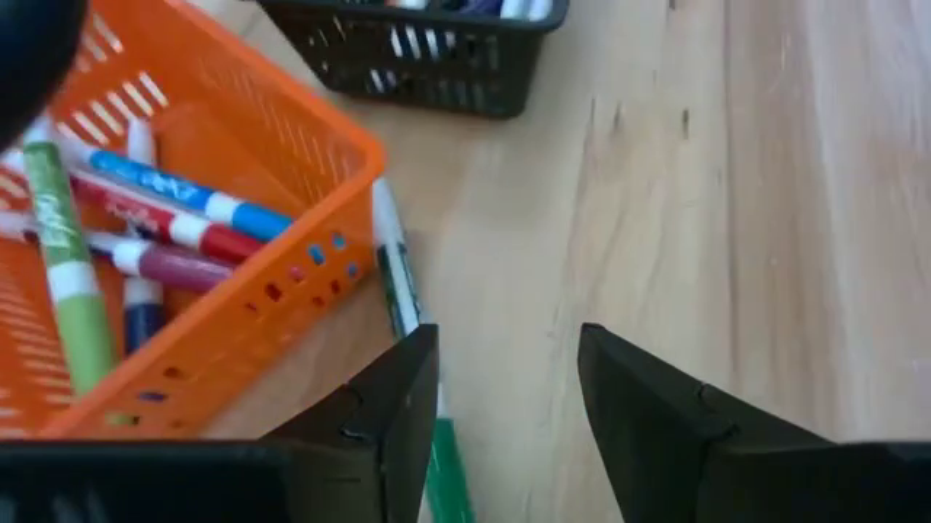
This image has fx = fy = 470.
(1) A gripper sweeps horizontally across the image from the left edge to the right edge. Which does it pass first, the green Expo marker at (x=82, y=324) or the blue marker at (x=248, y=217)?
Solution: the green Expo marker
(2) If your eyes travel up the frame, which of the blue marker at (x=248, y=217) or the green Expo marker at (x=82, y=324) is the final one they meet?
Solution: the blue marker
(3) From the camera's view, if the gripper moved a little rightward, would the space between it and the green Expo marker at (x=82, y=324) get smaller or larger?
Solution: larger
